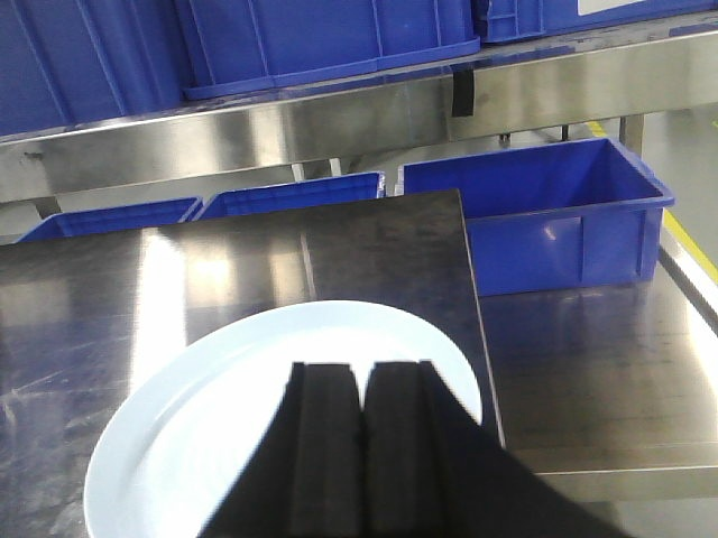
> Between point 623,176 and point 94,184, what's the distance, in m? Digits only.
0.933
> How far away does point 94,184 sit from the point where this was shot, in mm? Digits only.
547
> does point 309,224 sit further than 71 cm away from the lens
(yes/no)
no
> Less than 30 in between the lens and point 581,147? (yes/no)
no
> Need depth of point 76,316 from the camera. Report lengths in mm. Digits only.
434
